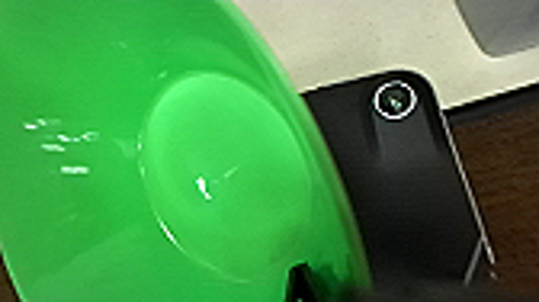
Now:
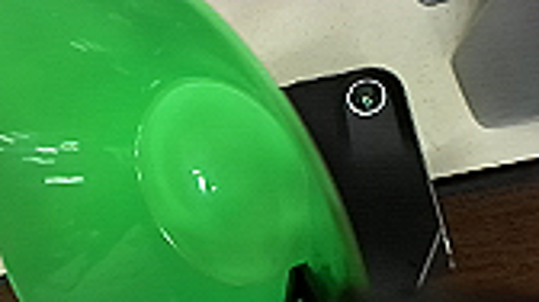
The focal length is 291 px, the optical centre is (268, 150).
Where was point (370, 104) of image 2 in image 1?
[399, 107]
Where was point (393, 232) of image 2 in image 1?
[428, 240]
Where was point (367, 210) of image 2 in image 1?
[400, 217]
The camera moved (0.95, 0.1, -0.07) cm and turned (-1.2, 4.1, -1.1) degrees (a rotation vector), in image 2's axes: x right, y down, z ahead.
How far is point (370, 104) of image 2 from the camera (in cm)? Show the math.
In image 1: (399, 107)
Lens distortion: small
Corrected for the turn = (399, 107) rotated by (1.2, -4.1, 1.1) degrees = (376, 104)
Parallax in x = 376 - 370 = 6 px, too small to triangulate
Estimated depth ~ 41.9 cm
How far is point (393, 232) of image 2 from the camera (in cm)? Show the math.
In image 1: (428, 240)
Lens distortion: small
Corrected for the turn = (428, 240) rotated by (1.2, -4.1, 1.1) degrees = (399, 233)
Parallax in x = 399 - 393 = 6 px, too small to triangulate
Estimated depth ~ 37.7 cm
